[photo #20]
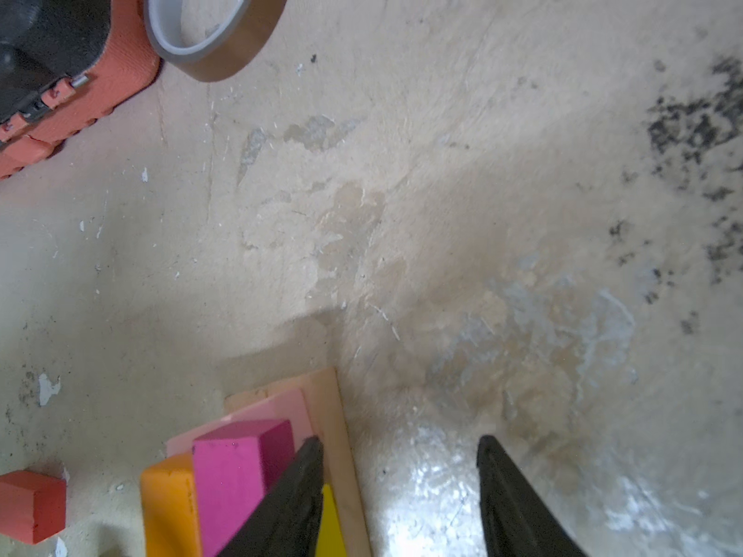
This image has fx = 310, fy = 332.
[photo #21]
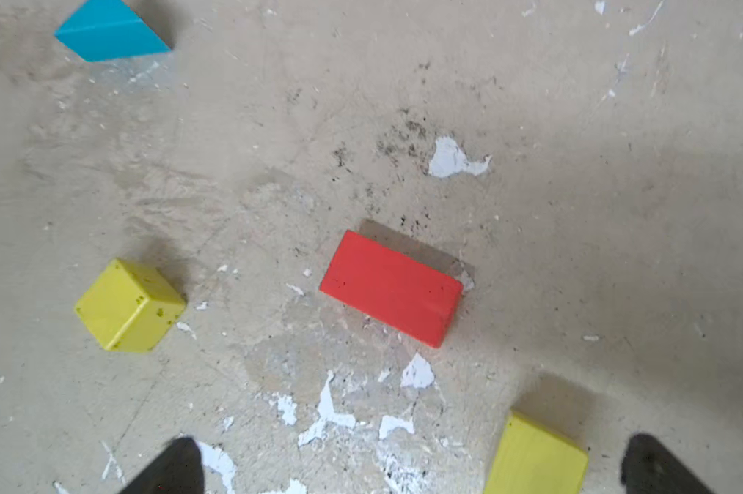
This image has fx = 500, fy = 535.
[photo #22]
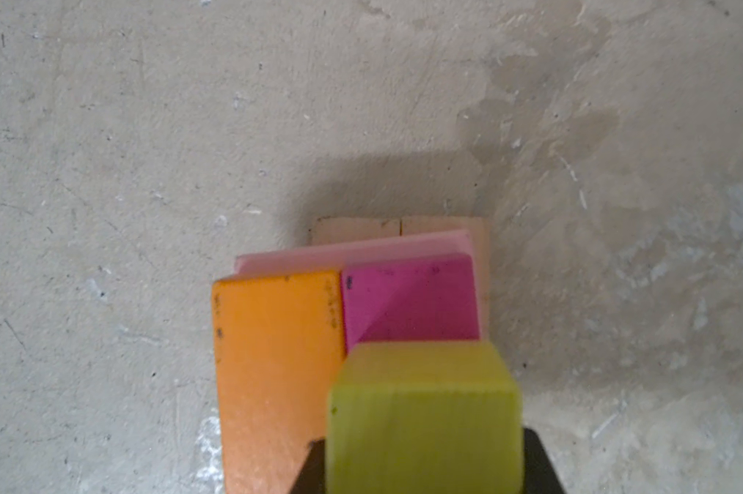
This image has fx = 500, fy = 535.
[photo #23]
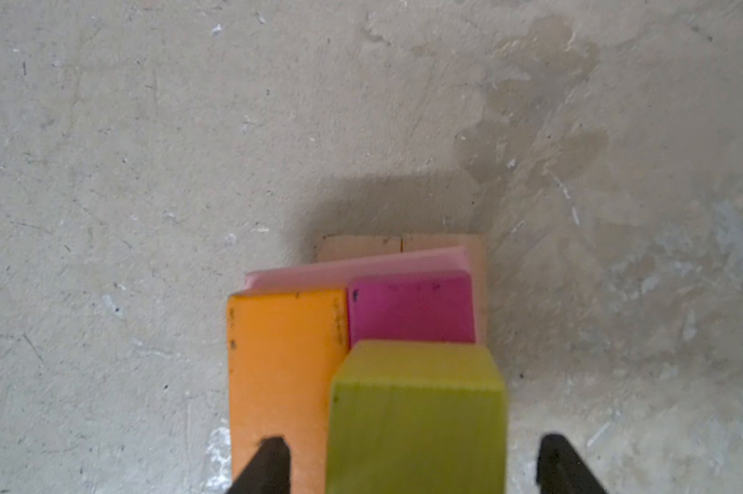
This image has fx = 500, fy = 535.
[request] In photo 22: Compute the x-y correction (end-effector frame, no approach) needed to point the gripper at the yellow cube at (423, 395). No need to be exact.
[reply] right 0 cm, up 3 cm
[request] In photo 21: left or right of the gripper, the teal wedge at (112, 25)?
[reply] left
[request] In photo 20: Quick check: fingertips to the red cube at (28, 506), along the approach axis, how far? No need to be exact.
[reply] 5 cm
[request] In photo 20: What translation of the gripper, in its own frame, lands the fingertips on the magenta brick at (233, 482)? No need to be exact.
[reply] left 5 cm, down 1 cm, back 0 cm
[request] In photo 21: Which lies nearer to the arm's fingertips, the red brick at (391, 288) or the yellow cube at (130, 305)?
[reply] the red brick
